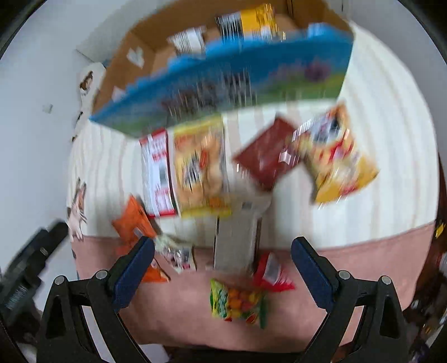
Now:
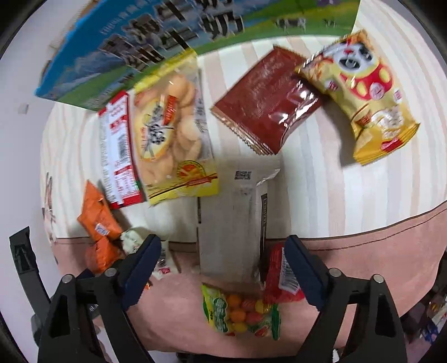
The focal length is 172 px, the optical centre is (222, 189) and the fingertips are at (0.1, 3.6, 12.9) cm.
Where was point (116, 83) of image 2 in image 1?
[157, 122]
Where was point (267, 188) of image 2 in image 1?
[261, 215]
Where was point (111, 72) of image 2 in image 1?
[155, 116]
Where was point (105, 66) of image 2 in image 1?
[152, 112]
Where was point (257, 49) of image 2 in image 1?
[264, 114]
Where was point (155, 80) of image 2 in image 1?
[191, 131]
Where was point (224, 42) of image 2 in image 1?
[242, 106]
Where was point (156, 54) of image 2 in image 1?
[193, 110]
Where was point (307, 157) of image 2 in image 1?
[288, 197]
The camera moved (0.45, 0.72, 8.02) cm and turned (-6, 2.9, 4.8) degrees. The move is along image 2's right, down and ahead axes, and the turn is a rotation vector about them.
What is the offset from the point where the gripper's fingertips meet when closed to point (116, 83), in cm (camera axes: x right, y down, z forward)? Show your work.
In image 1: (157, 122)
Lens distortion: too large to triangulate
Depth ≈ 14.8 cm
Right of the camera ≈ -12.8 cm
Down from the camera ≈ -12.8 cm
From the fingertips = (right, down, depth) - fingertips = (-12.8, -12.8, 14.8) - (0.1, 3.6, 12.9) = (-12.9, -16.4, 1.9) cm
Between the fingers? no
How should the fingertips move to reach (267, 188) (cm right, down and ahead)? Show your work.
In image 1: (261, 215)
Lens distortion: small
Without the rotation = (261, 215) rotated by (6, -2.9, -4.8) degrees = (253, 194)
Shift in x = 253 - 267 = -14 px
Pixels from centre = 253 - 222 = 31 px
Depth = (focal length × move right - pixels from centre × move ahead) / shift = (172 × 0.45 - 31 × 8.02) / (-14) = (77.4 - 248.62) / (-14) = -171.22 / (-14) = 12.2 cm
Right of the camera = (x - centre x) × depth / focal length = (267 - 222) × 12.2 / 172 = 3.2 cm
Down from the camera = (y - centre y) × depth / focal length = (188 - 189) × 12.2 / 172 = -0.1 cm
From the fingertips = (right, down, depth) - fingertips = (3.2, -0.1, 12.2) - (0.1, 3.6, 12.9) = (3.1, -3.7, -0.7) cm
Between the fingers? no
